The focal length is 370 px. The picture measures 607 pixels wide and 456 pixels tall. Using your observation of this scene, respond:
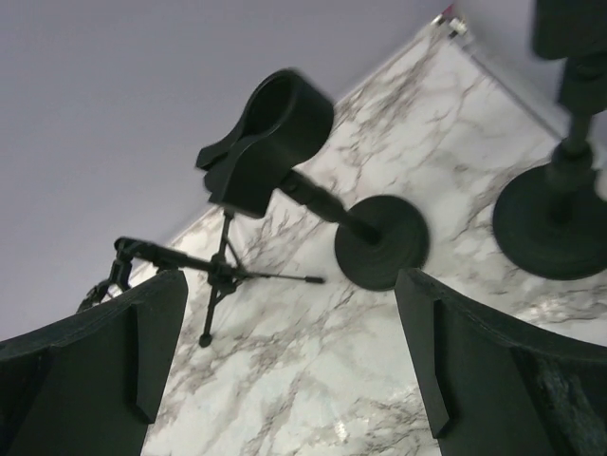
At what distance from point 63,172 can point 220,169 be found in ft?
1.020

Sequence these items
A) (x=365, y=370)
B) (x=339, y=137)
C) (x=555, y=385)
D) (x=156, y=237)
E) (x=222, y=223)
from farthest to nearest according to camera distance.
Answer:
(x=156, y=237) → (x=222, y=223) → (x=339, y=137) → (x=365, y=370) → (x=555, y=385)

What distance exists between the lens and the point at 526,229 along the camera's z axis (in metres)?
0.343

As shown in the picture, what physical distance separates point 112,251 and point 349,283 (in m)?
0.391

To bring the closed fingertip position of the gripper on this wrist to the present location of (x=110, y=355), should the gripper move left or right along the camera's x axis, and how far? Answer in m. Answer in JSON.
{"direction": "left", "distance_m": 0.043}

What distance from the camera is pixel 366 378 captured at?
1.290 feet

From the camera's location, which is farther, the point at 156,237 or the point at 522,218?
the point at 156,237

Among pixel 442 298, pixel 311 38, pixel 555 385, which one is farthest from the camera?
pixel 311 38

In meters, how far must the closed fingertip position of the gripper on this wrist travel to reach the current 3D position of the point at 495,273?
0.283

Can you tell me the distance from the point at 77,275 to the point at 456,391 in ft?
2.144

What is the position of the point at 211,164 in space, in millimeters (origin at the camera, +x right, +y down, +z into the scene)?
(-63, -43, 248)

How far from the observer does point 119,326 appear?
0.318 feet

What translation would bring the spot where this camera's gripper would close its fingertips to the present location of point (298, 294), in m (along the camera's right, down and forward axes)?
(-0.004, 0.061, 0.314)

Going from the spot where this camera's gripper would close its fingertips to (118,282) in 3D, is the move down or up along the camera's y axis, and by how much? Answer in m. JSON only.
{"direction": "down", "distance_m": 0.028}

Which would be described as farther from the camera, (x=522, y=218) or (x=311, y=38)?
(x=311, y=38)

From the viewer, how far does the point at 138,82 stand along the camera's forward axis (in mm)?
391

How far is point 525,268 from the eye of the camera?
0.343 m

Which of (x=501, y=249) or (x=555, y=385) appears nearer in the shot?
(x=555, y=385)

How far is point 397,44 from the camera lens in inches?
19.12

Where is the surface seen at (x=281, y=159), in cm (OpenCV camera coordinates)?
(-1.5, -4.3, 22.8)

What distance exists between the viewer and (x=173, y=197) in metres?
0.546

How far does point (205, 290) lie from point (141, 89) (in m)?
0.281

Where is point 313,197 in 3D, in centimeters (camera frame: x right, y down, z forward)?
(0.6, -2.6, 29.1)

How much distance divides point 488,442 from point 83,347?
90mm

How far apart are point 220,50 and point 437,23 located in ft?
0.923

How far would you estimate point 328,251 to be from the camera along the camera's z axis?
0.457 metres

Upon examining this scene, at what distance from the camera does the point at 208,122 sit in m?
0.467
